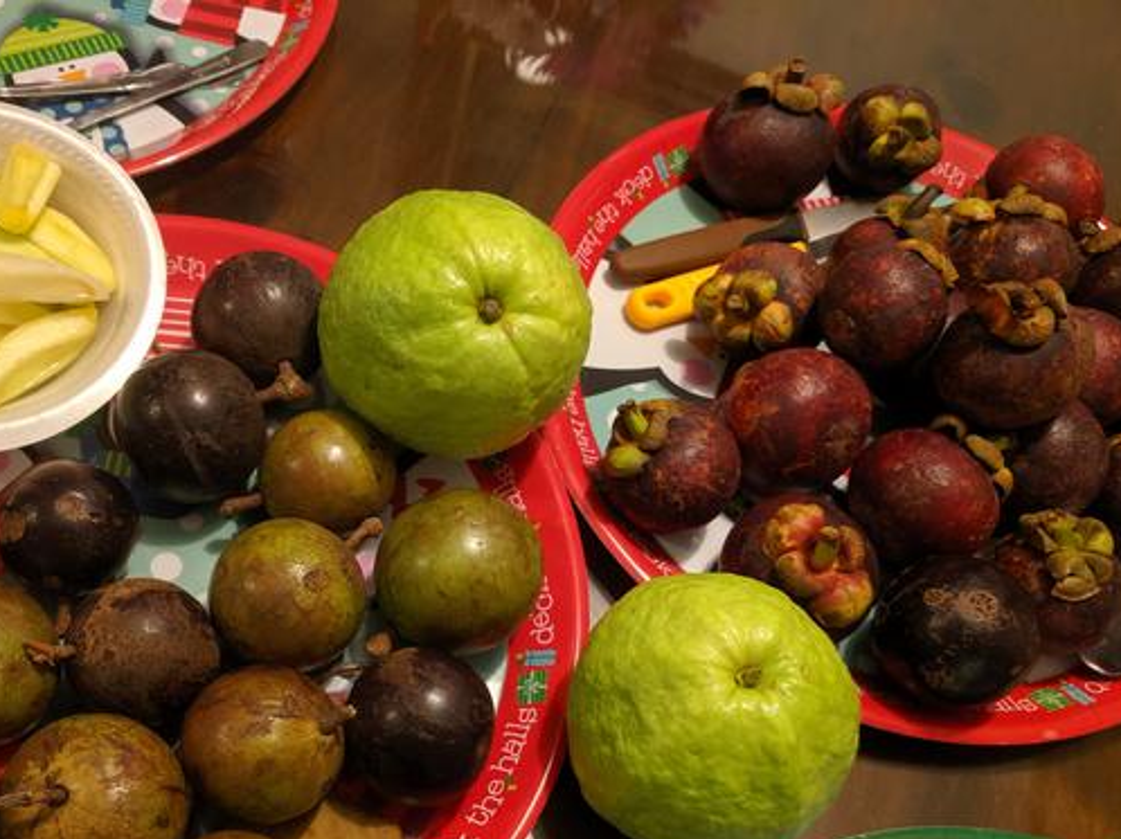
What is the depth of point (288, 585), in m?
0.370
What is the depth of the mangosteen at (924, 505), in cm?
44.3
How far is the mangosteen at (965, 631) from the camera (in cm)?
41.5
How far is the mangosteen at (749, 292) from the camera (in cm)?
48.4
